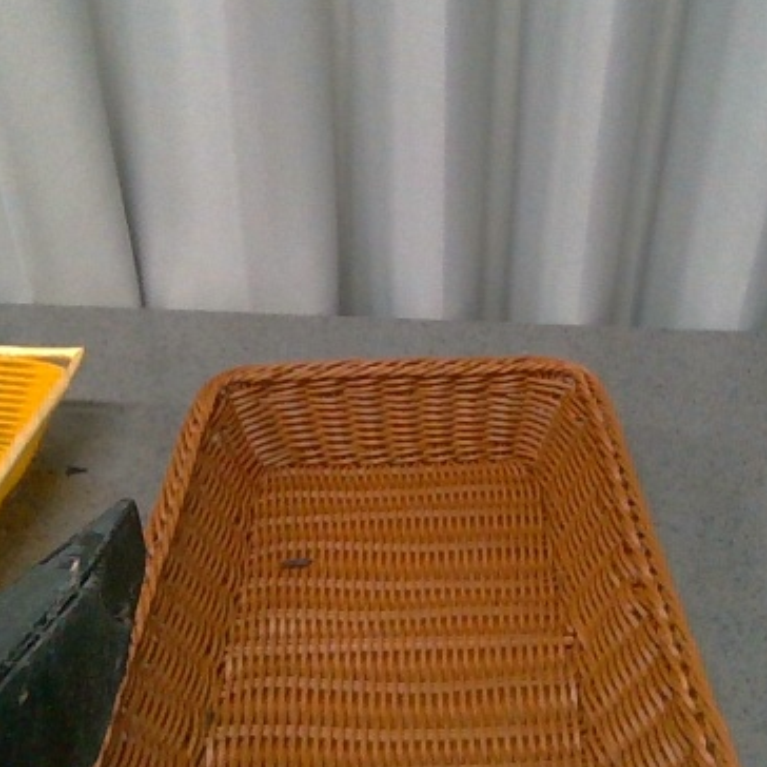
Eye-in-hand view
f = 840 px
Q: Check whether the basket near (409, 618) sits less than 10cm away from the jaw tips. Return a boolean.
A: false
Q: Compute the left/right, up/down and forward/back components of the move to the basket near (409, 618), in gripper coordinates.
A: left 0.6cm / down 26.2cm / forward 21.4cm
